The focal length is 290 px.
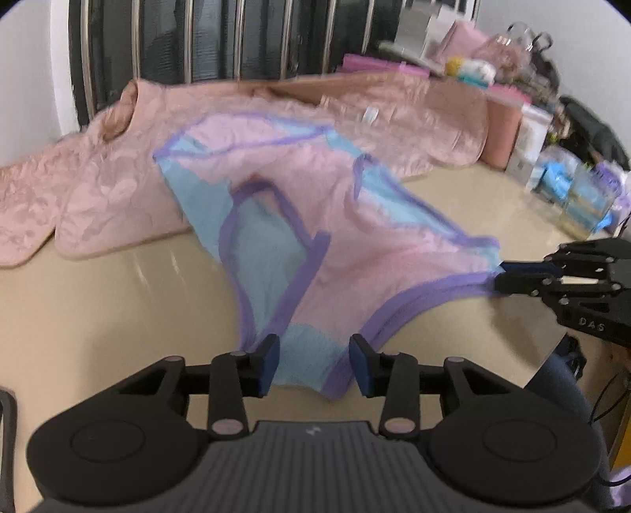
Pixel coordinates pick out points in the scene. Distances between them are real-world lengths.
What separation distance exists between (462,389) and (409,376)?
0.017 metres

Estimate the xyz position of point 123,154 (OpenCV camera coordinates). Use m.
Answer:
(-0.299, -0.178, 0.366)

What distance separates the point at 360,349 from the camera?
11.5cm

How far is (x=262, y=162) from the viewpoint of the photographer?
1.154 feet

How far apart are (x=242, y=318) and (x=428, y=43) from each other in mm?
865

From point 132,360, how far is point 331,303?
14.1cm

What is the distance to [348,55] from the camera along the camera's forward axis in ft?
2.281

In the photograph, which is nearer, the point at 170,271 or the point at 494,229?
the point at 170,271

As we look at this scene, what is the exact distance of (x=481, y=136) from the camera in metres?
0.464

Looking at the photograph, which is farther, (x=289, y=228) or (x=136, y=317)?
(x=289, y=228)

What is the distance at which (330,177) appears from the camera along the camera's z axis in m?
0.337

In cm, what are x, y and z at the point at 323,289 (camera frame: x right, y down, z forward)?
(0.7, 1.5, 21.1)

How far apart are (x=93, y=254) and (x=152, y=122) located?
40.7 cm

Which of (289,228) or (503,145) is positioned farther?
(503,145)

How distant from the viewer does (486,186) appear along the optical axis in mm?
412

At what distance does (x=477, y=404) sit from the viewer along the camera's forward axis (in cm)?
6.2

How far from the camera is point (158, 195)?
0.920ft

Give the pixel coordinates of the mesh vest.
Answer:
[316,221]
